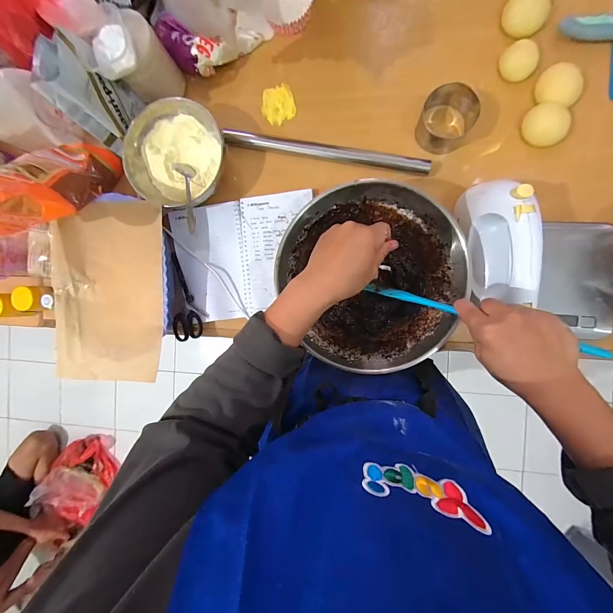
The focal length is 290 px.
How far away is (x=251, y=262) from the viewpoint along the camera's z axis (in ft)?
1.69

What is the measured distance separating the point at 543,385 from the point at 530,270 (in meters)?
0.15

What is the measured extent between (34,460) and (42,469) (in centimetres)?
5.8

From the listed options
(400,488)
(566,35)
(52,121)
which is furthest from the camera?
(52,121)

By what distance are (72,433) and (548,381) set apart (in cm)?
186.6

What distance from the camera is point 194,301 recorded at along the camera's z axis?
0.53 m

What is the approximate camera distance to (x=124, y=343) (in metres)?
0.49

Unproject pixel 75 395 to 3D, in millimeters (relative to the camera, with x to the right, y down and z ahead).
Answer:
(-1104, 424, 1382)

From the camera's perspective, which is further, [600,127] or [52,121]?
[52,121]

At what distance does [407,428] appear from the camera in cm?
27.0

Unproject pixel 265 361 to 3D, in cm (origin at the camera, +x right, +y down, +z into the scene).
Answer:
(-4.0, 5.5, 28.6)

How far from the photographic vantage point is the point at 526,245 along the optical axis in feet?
1.13

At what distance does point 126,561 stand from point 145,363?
33.7 cm

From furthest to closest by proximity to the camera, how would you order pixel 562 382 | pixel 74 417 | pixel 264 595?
pixel 74 417
pixel 562 382
pixel 264 595

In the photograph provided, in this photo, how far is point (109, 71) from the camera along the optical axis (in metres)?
0.43

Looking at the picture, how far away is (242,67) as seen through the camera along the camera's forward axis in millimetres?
515

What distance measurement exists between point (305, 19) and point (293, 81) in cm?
8.9

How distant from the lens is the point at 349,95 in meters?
0.51

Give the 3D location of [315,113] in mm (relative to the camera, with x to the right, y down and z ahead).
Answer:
(16, -339, 509)

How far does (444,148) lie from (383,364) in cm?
37.2

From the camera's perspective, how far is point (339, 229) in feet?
1.01

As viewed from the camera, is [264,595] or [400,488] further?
[400,488]

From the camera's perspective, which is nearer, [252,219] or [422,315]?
[422,315]
